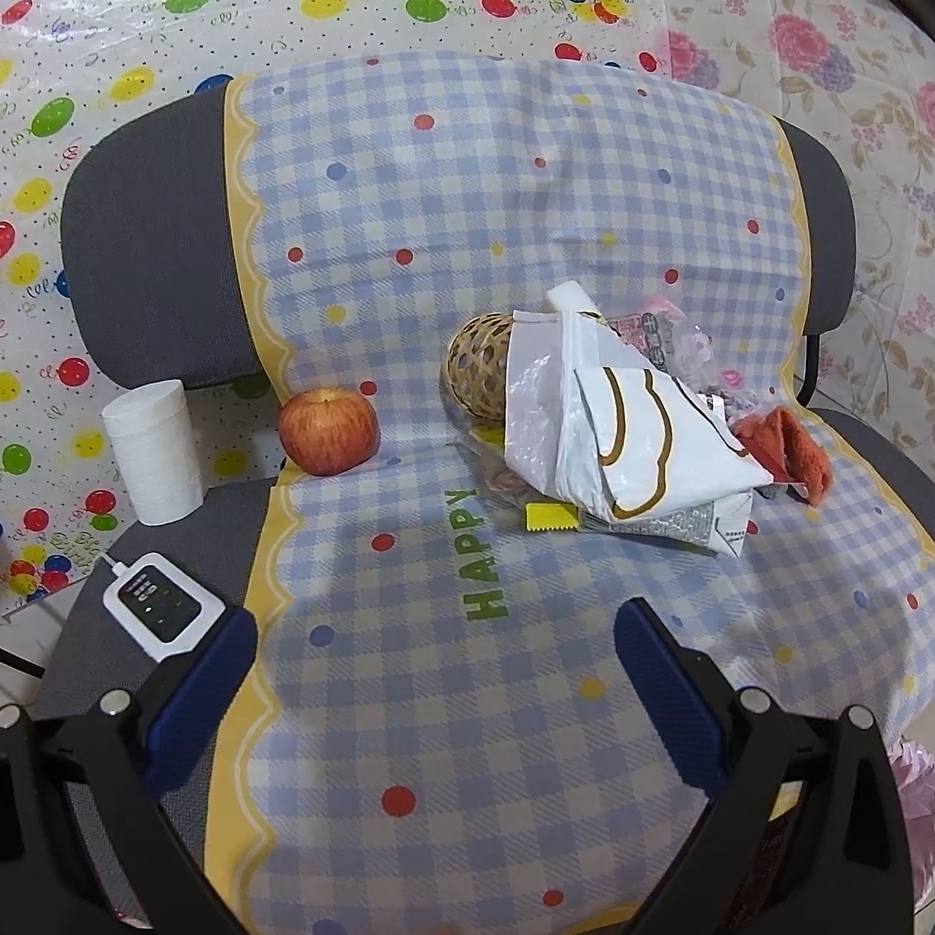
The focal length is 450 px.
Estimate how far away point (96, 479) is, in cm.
45.5
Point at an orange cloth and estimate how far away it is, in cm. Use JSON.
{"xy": [778, 431], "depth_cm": 27.2}
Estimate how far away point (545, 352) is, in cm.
20.9
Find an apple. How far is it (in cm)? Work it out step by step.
Location: (329, 427)
Edge pixels: (282, 445), (375, 414)
Span in pixels = √((375 − 282)² + (445 − 414)²) = 98 px
Actual span ≈ 7.9 cm
Distance = focal length × actual span / span in pixels = 450 × 7.9 / 98 = 36.3 cm
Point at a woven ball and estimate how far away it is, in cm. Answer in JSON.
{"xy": [473, 362], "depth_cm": 29.5}
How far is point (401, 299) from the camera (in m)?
0.321
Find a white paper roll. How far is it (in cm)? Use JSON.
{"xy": [149, 424], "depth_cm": 28.5}
